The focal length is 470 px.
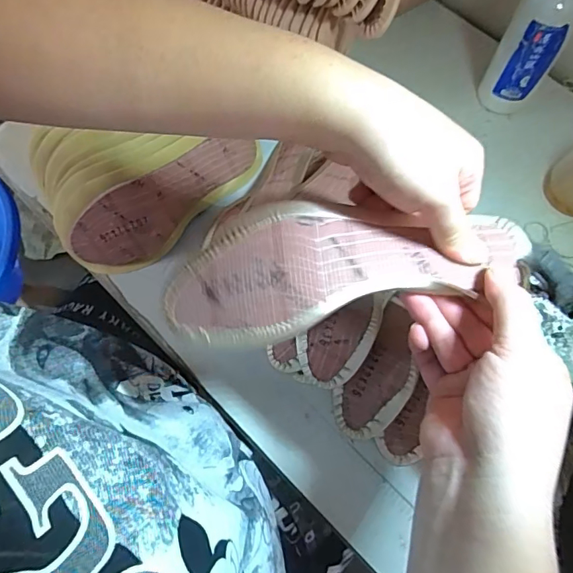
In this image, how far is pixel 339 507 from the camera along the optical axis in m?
0.428

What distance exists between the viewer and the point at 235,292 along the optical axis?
0.888 feet

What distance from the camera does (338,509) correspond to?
42.7 cm

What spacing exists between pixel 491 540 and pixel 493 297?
0.120 meters

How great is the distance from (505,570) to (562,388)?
9.8cm

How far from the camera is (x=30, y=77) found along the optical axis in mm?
213

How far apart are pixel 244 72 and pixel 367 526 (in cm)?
38.7

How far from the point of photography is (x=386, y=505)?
424 mm

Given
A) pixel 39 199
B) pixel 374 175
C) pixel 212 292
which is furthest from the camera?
pixel 39 199

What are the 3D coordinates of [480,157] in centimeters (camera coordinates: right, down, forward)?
(11.2, -7.4, 26.8)

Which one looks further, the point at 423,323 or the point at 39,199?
the point at 39,199

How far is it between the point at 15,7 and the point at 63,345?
18.8cm

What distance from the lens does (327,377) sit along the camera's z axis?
426 millimetres

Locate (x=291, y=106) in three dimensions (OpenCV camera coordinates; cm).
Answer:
(0.2, -8.6, 22.2)

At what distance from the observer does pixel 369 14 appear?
15.04 inches

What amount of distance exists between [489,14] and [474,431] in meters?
0.511

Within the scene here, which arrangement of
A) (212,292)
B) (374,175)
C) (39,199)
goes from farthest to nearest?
(39,199) → (212,292) → (374,175)

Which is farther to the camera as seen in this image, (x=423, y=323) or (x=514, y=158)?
(x=514, y=158)

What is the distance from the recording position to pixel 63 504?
185 millimetres

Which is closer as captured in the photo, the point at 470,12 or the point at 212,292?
the point at 212,292

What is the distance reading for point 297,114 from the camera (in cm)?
22.5

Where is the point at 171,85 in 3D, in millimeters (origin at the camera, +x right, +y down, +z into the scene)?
(-54, -94, 219)

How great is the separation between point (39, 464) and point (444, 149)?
238mm
